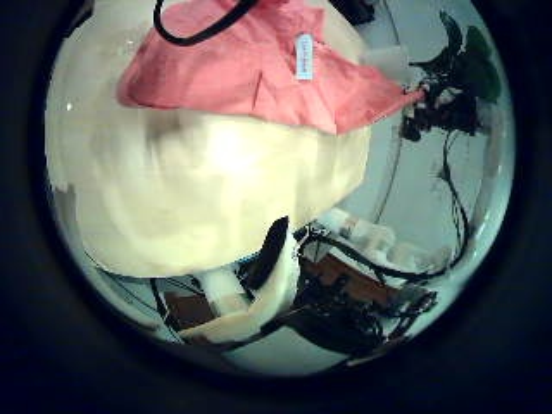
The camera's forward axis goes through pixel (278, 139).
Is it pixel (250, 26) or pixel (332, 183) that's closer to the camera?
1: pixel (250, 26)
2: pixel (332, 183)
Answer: 1: pixel (250, 26)
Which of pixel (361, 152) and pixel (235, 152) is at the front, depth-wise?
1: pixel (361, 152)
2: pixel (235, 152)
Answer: 2: pixel (235, 152)
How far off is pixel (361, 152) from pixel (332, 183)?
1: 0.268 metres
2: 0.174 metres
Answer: 1: 0.268 metres
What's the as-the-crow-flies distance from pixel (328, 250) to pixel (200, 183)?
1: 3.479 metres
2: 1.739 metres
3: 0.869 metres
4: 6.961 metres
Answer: 2: 1.739 metres
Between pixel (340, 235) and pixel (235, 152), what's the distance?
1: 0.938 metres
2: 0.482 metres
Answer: 2: 0.482 metres
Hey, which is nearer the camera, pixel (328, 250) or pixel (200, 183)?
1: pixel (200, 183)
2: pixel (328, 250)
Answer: 1: pixel (200, 183)
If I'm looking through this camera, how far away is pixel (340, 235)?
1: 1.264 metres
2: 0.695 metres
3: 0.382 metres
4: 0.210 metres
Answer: 3: 0.382 metres
